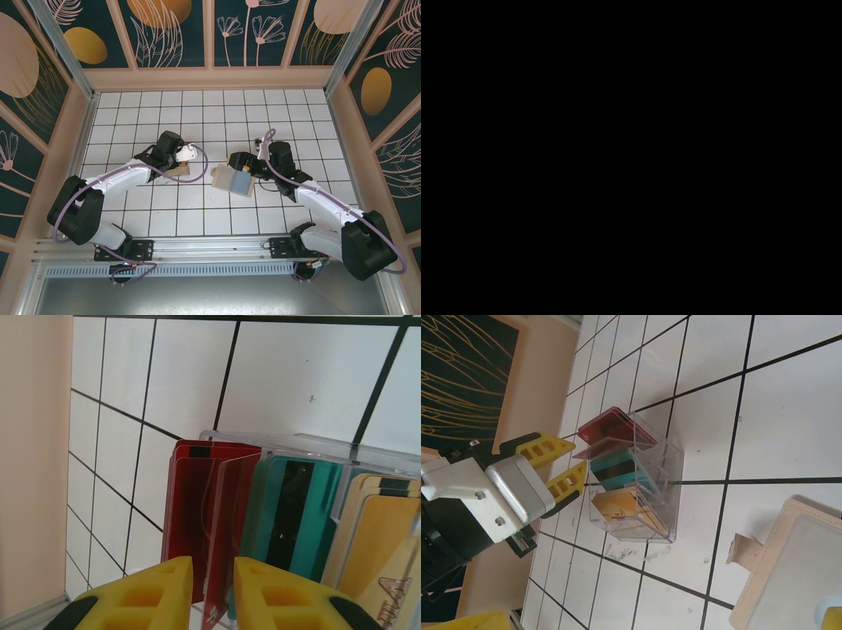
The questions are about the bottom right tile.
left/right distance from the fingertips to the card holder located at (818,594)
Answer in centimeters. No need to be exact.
Right: 9 centimetres
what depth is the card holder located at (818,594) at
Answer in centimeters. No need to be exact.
19 centimetres
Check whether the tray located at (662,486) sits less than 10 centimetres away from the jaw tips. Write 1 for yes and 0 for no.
0
